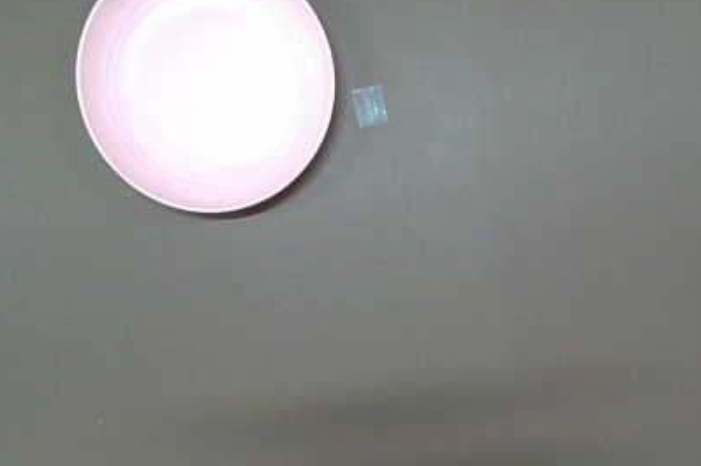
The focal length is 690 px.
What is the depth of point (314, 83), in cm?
53.2
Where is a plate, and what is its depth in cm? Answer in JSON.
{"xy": [206, 60], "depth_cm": 53.8}
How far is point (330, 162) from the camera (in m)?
0.554
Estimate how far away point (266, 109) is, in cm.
54.3
